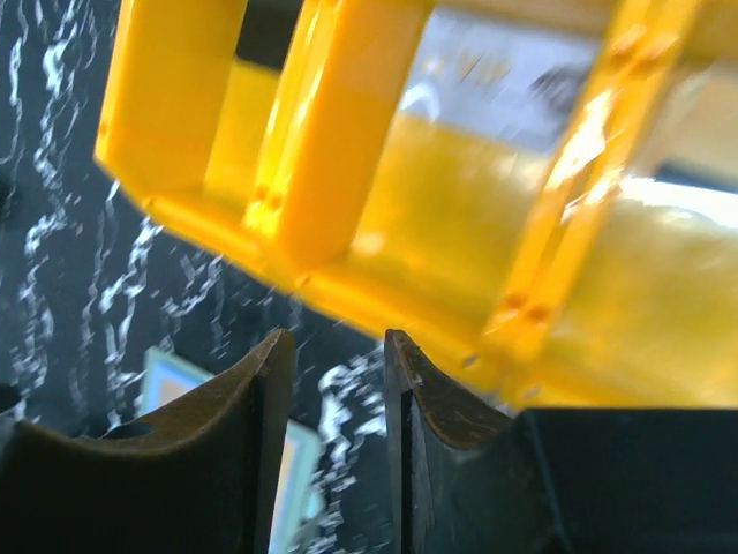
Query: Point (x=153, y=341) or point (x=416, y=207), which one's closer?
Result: Point (x=416, y=207) is closer to the camera.
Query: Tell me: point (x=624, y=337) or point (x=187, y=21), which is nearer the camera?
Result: It looks like point (x=624, y=337) is nearer.
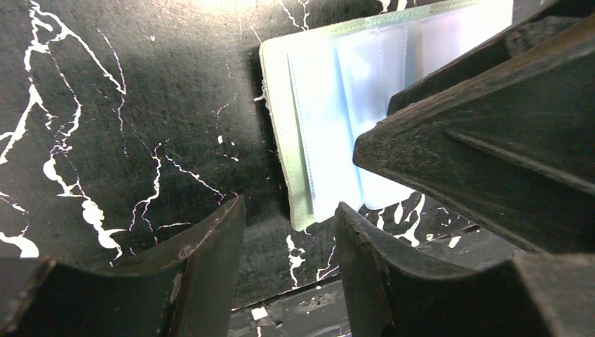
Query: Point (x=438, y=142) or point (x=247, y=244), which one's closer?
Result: Point (x=438, y=142) is closer to the camera.
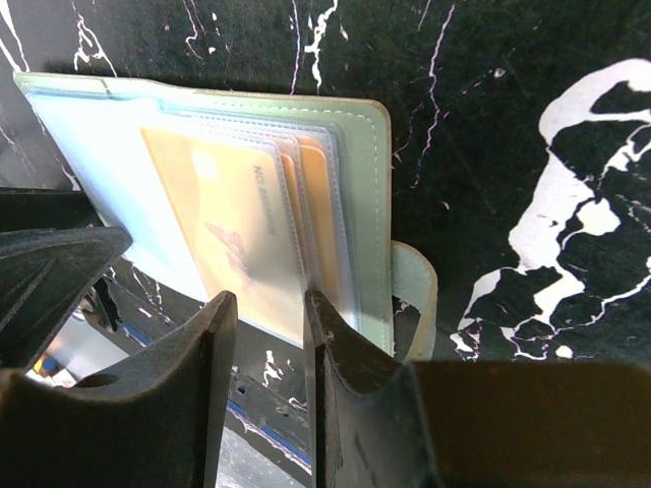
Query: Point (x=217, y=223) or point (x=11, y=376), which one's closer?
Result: Point (x=11, y=376) is closer to the camera.
